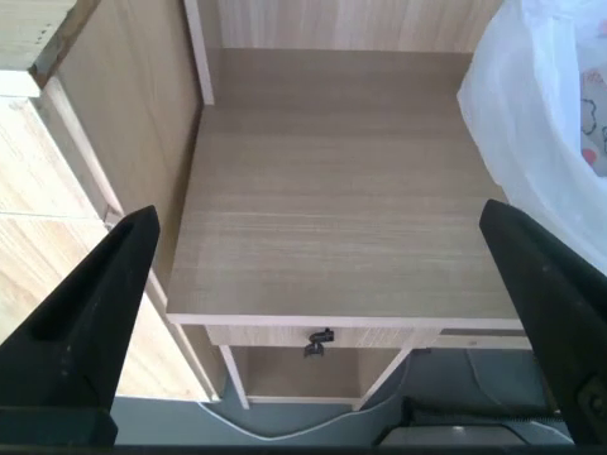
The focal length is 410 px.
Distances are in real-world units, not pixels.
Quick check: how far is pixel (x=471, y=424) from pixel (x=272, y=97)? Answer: 911 mm.
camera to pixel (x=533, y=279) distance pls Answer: 107 mm.
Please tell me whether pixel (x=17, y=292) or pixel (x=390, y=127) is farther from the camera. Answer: Pixel (x=390, y=127).
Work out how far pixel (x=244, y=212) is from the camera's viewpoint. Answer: 496 mm.
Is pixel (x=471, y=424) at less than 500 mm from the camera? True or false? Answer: False.
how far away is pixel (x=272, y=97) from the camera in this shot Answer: 615 mm.
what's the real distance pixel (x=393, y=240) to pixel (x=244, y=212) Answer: 175 mm.
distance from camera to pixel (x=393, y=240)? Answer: 489 mm.
